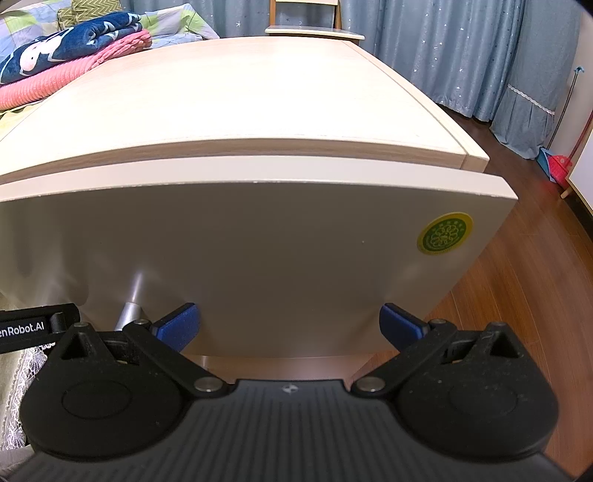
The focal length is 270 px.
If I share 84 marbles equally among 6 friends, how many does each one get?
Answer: Each friend gets 14 marbles.
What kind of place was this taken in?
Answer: It looks like a bedroom or similar room in a home, with a brown wood-look floor.
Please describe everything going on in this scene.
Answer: A two-fingered black gripper reaches toward a large pale piece of furniture that has a light wood top and a round sticker on its front. Behind it are folded blue and pink bedding, a chair and long blue curtains. On the right, a red and blue cleaning set stands on the brown floor near the wall.
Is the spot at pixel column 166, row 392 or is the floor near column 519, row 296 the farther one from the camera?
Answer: I'd go with the floor near column 519, row 296.
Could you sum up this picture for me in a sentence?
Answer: A black gripper with blue pads is in front of a pale piece of furniture with a round green and yellow sticker, in a room with blue curtains.
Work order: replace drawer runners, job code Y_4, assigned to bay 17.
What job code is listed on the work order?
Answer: The job code is Y_4.
